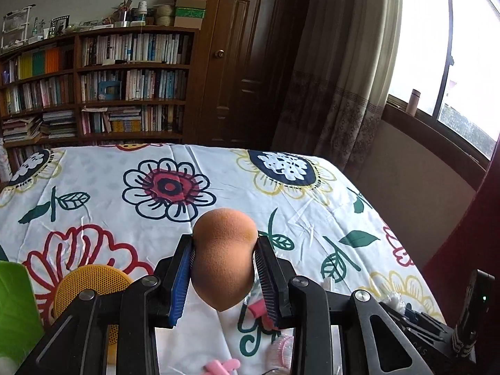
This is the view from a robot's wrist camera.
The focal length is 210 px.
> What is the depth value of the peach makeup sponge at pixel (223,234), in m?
Approximately 0.100 m
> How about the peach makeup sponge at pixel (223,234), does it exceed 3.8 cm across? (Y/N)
N
